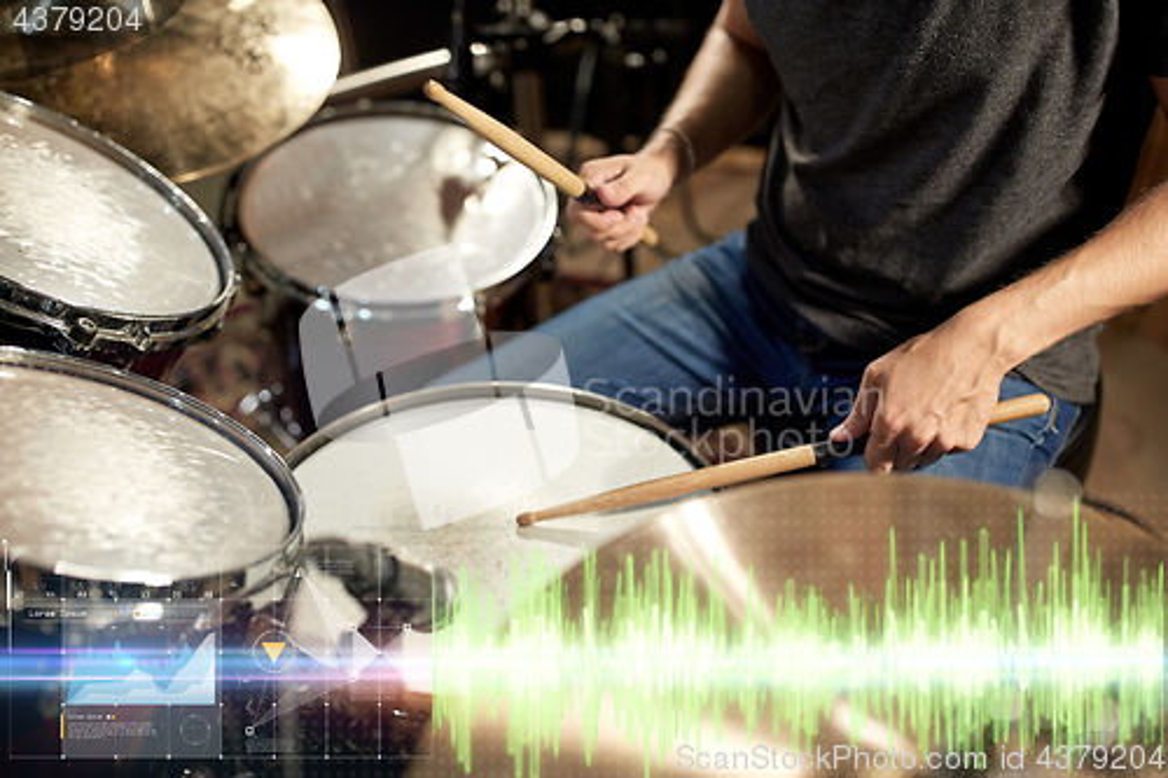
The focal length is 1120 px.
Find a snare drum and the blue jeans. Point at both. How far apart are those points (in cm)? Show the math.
Snare drum: pixel (484, 473), depth: about 94.1 cm
Blue jeans: pixel (753, 365), depth: about 109.3 cm
Gap in the image plane: about 26.5 cm
Depth gap = 109.3 - 94.1 = 15.2 cm
Straight-line distance = sqrt(gap in the image plane^2 + depth gap^2) = sqrt(26.5^2 + 15.2^2) = 30.5 cm
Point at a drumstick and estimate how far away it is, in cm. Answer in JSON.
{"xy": [746, 470], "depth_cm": 81.6}
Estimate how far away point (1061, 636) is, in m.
0.613
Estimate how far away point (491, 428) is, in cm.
97.6
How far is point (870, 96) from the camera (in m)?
0.941
